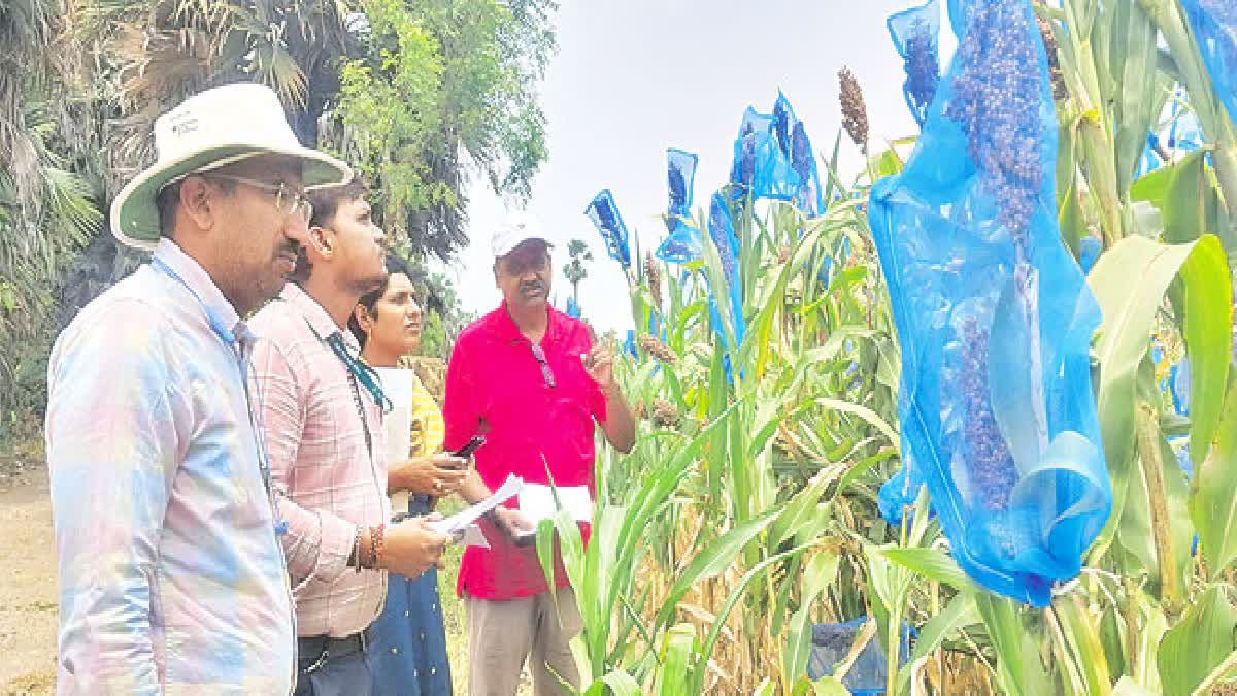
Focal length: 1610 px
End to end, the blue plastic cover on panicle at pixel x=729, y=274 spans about 0.4 metres.
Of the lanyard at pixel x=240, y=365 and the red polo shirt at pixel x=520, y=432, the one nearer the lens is the lanyard.
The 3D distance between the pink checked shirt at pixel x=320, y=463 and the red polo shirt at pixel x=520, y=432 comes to 0.9 metres.
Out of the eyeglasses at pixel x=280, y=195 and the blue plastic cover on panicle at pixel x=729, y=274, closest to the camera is the eyeglasses.
